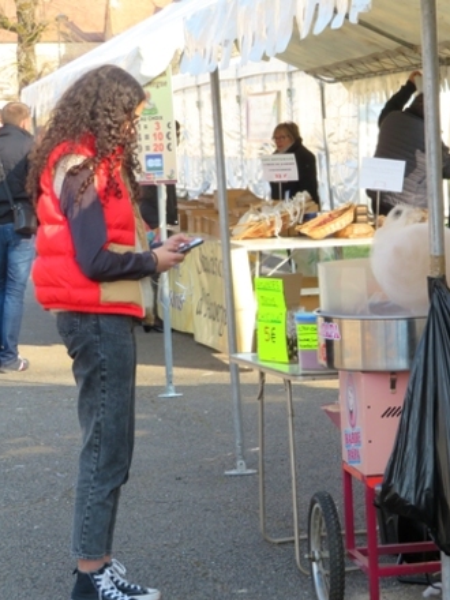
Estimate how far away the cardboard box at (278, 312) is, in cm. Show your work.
Edge pixels: (278, 274), (278, 363)
True span ≈ 36.3 cm
Span in the image = 363 - 274 = 89 px
Focal length ≈ 1250 px
Distance from the camera = focal length * true span / span in the image = 1250 * 36.3 / 89 = 509.8 cm
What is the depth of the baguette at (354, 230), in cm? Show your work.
Edge pixels: (335, 233), (373, 233)
True span ≈ 29.6 cm
Span in the image = 373 - 335 = 38 px
Distance from the camera = focal length * true span / span in the image = 1250 * 29.6 / 38 = 973.7 cm
